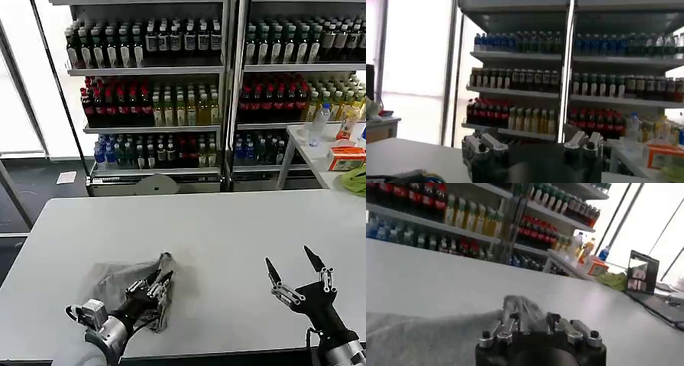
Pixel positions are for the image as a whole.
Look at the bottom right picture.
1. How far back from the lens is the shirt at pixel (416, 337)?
22.4 cm.
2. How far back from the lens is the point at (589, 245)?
129.9 cm.
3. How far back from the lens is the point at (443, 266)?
45.0 cm.
